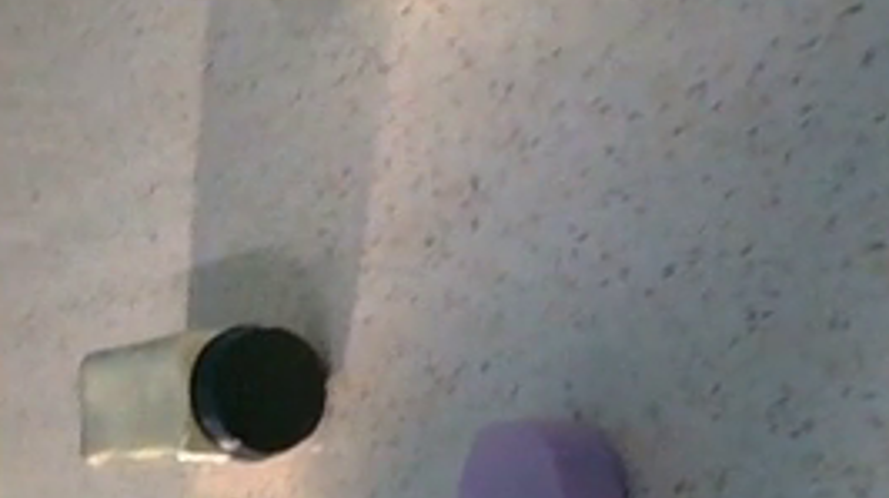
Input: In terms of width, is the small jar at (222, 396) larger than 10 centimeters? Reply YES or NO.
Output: NO.
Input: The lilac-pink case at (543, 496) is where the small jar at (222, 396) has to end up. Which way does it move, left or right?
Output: Right.
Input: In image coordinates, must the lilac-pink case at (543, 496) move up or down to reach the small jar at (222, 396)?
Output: Up.
